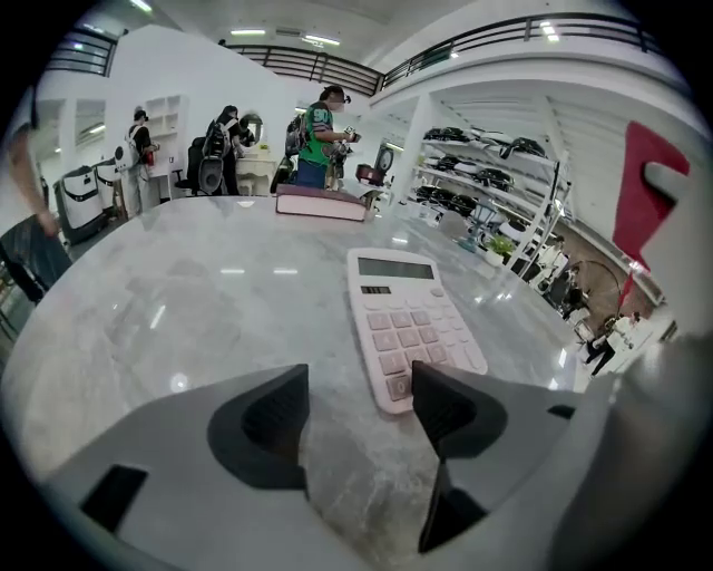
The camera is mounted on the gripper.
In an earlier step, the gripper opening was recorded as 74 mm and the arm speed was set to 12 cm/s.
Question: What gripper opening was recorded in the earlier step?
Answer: The recorded gripper opening was 74 mm.

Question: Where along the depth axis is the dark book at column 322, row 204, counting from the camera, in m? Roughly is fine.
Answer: Maybe 0.37 metres.

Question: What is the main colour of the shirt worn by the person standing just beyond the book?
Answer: The shirt is mainly green.

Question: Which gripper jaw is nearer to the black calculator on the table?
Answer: The calculator on the table is not black; it is pale pink.

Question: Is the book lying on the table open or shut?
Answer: The book on the table is shut.

